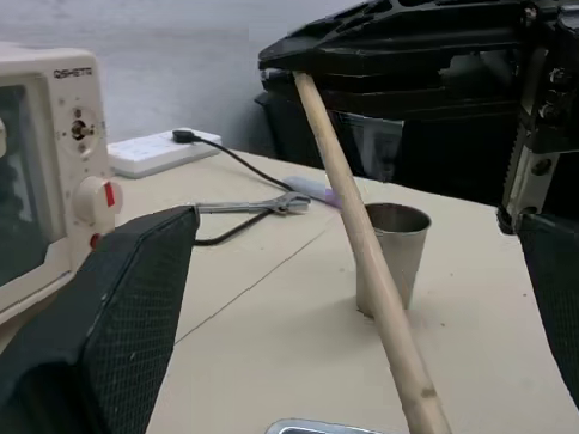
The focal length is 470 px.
Guess how far the spot at pixel 298,225 is from the lens. A rough figure will do.
Answer: about 56 centimetres
How much farther from the viewer is the spot at pixel 436,298 than the spot at pixel 574,396? A rough figure will do.
Answer: about 35 centimetres
Work out whether the wooden skewer at 363,245 or the spot at pixel 297,329 is the more distant one.
Answer: the spot at pixel 297,329
